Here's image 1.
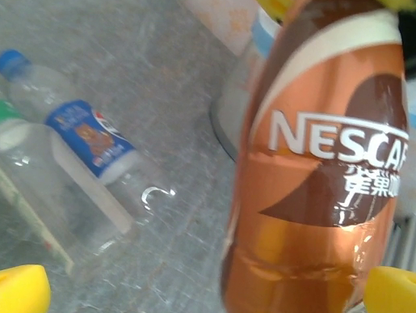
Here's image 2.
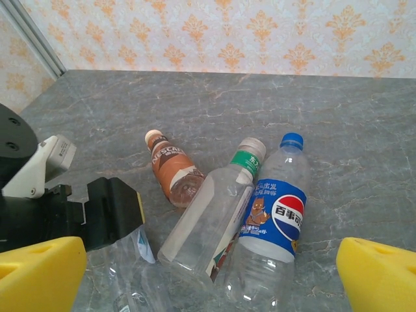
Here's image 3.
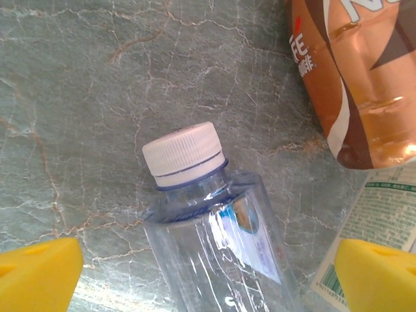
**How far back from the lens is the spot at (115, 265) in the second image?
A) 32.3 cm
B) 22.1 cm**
A) 32.3 cm

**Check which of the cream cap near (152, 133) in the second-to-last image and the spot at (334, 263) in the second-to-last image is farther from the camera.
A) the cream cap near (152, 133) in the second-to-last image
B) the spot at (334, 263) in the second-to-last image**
A) the cream cap near (152, 133) in the second-to-last image

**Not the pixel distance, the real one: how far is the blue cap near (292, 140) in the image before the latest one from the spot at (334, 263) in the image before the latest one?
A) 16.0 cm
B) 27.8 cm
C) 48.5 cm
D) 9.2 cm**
A) 16.0 cm

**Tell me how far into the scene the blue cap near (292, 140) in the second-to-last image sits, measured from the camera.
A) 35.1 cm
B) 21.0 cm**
A) 35.1 cm

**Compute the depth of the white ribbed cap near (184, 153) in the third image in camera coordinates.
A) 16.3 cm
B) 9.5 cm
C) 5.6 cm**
B) 9.5 cm

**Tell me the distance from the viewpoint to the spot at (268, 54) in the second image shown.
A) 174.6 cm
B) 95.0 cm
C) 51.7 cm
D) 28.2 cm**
C) 51.7 cm

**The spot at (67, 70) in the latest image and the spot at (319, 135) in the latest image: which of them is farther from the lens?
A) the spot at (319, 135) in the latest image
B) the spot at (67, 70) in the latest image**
A) the spot at (319, 135) in the latest image

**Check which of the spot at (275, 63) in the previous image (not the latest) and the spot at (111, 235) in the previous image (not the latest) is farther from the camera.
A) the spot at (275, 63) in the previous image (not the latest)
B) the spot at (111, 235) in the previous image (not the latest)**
A) the spot at (275, 63) in the previous image (not the latest)

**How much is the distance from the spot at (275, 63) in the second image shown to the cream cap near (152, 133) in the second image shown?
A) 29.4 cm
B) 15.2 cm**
A) 29.4 cm

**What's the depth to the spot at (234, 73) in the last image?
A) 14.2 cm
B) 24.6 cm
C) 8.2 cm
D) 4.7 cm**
A) 14.2 cm

